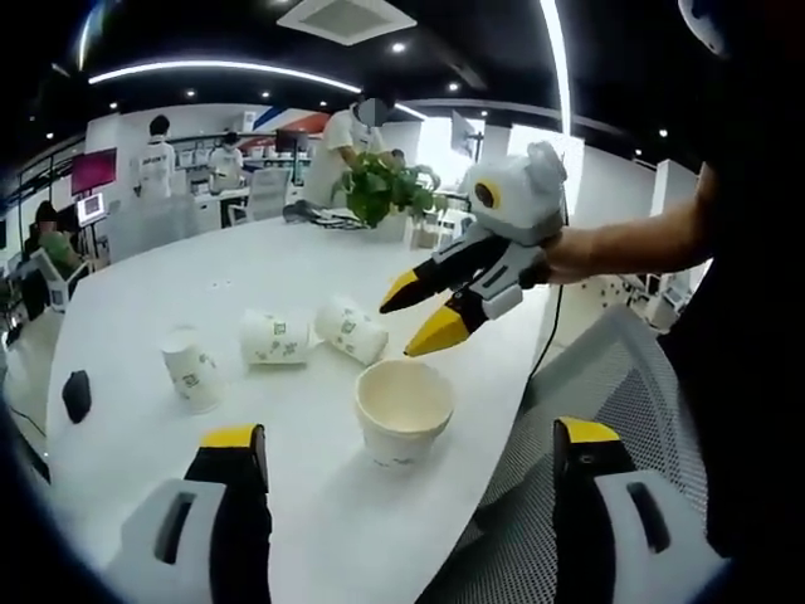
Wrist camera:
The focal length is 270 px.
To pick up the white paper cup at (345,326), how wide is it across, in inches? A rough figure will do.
2 in

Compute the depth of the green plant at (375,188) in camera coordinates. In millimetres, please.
756 mm

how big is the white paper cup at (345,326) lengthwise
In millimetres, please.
99 mm

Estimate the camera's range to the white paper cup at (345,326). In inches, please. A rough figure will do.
13 in

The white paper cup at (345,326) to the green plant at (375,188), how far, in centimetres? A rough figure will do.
57 cm

